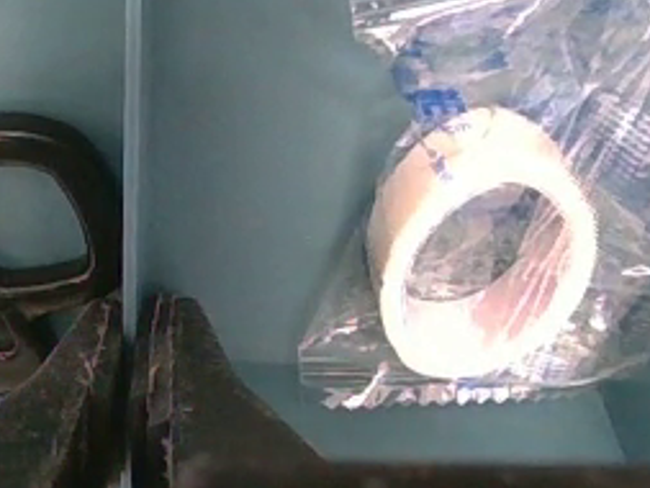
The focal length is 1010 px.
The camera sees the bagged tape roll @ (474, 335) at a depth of 14.1 centimeters.
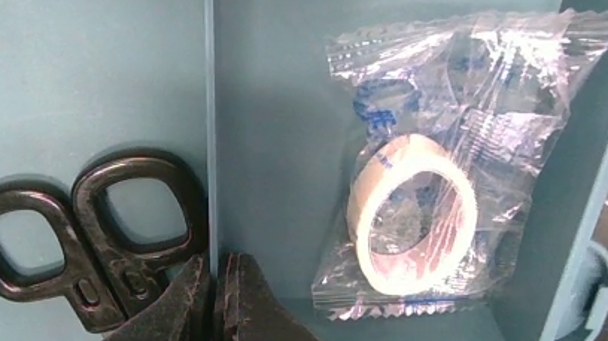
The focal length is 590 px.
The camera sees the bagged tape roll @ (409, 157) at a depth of 12.4 centimeters.
